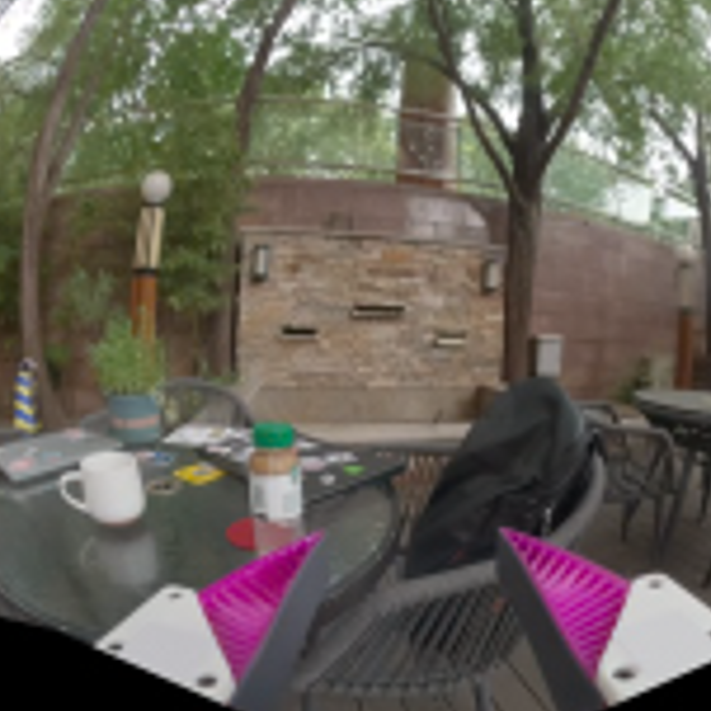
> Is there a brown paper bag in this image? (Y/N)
N
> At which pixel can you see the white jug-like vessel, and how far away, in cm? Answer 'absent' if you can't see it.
(105, 482), 41 centimeters
